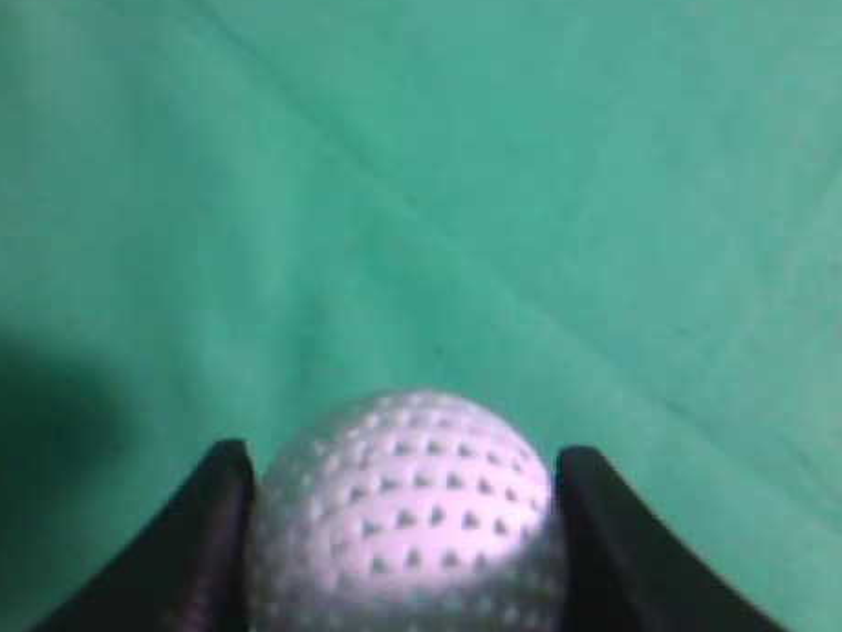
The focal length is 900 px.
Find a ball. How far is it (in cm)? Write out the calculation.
Pixel: (405, 554)
Opposite edges: (246, 555), (564, 555)
Apparent span = 564 − 246 = 318 px
Real span ≈ 3.5 cm
Depth = focal length × real span / apparent span = 900 × 3.5 / 318 = 9.9 cm
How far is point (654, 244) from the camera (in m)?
0.238
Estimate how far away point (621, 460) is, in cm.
23.5
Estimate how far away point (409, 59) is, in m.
0.243
